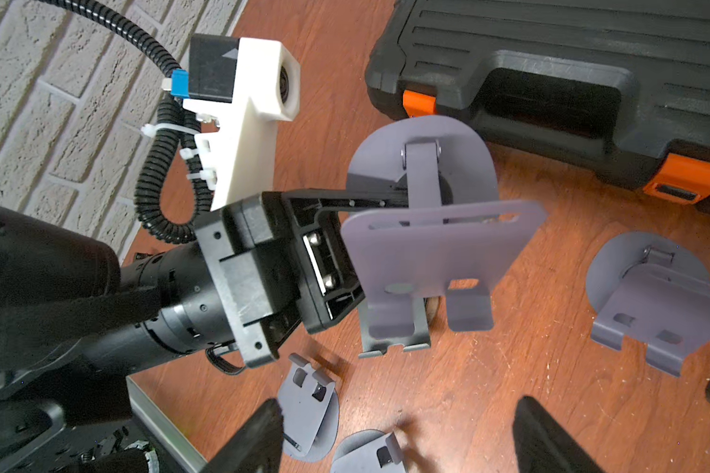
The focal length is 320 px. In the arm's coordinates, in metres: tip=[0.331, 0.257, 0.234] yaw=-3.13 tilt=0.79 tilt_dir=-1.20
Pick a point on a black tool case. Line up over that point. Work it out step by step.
Black tool case: pixel (606, 65)
Going straight down, the gripper lands at: (481, 357)
Offset right in the image ≈ 0.113 m
Offset up in the image ≈ 0.205 m
Image right, in the arm's axes = (cos(yaw), sin(yaw)) = (cos(-3.13), sin(-3.13)) = (-1.000, -0.012)
Image up, in the arm's axes = (-sin(yaw), cos(yaw)) = (0.012, -1.000)
Move = offset right × image right + offset up × image up = 0.113 × (-1.000, -0.012) + 0.205 × (0.012, -1.000) = (-0.111, -0.206) m
New position = tip + move = (0.331, 0.257) + (-0.111, -0.206) = (0.220, 0.051) m
Distance to move = √((-0.111)² + (-0.206)²) = 0.234 m
Lined up to begin with (within 0.02 m)? 0.234 ≥ 0.02, so no
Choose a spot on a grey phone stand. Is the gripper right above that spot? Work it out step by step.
Grey phone stand: pixel (408, 155)
Going straight down, the gripper lands at: (481, 357)
Offset right in the image ≈ -0.012 m
Offset up in the image ≈ 0.104 m
Image right, in the arm's axes = (cos(yaw), sin(yaw)) = (cos(-3.13), sin(-3.13)) = (-1.000, -0.012)
Image up, in the arm's axes = (-sin(yaw), cos(yaw)) = (0.012, -1.000)
Move = offset right × image right + offset up × image up = -0.012 × (-1.000, -0.012) + 0.104 × (0.012, -1.000) = (0.013, -0.104) m
New position = tip + move = (0.331, 0.257) + (0.013, -0.104) = (0.344, 0.153) m
Distance to move = √(0.013² + (-0.104)²) = 0.105 m
Lined up (within 0.02 m)? 0.105 ≥ 0.02, so no
